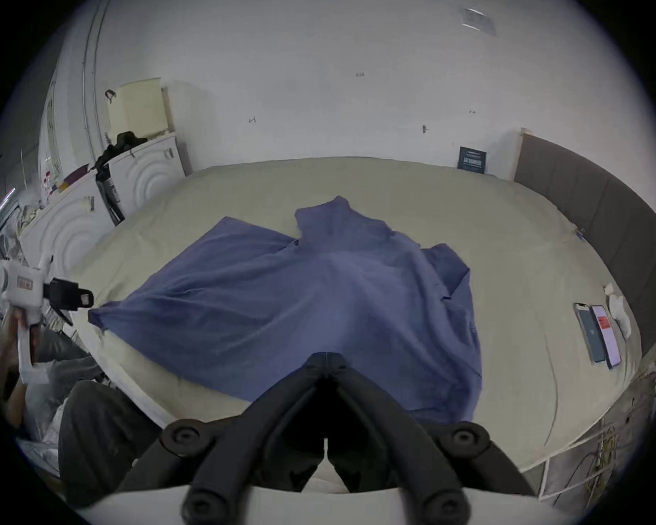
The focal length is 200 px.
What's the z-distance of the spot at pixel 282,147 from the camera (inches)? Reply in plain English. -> The camera is separated from the spot at pixel 282,147 by 42.8 inches.
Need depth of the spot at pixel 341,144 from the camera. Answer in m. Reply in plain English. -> From the lens, the spot at pixel 341,144 is about 1.025 meters away.
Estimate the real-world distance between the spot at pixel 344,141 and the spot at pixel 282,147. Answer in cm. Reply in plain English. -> Measured in 3D, the distance from the spot at pixel 344,141 to the spot at pixel 282,147 is 37.9 centimeters.
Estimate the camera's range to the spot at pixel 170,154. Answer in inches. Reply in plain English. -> The spot at pixel 170,154 sits 38.8 inches from the camera.
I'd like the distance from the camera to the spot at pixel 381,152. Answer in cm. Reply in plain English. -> In camera coordinates, the spot at pixel 381,152 has a depth of 100.8 centimeters.
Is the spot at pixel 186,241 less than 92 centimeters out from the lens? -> Yes.
